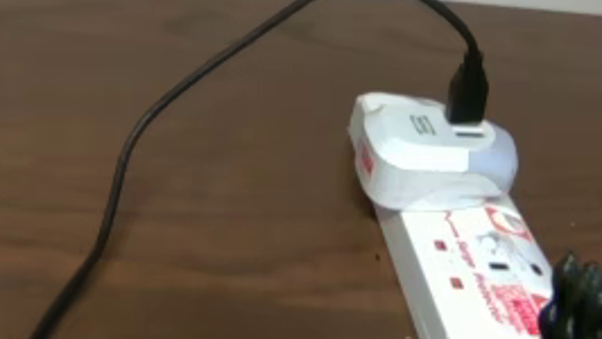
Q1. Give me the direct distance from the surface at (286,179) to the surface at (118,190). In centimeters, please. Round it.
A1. about 9 centimeters

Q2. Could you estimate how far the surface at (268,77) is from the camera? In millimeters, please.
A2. about 481 millimeters

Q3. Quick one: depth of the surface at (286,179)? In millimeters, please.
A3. about 397 millimeters

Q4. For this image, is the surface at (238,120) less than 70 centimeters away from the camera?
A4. yes

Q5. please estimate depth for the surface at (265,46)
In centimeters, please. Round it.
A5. about 52 centimeters

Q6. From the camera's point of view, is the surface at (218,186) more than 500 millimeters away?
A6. no

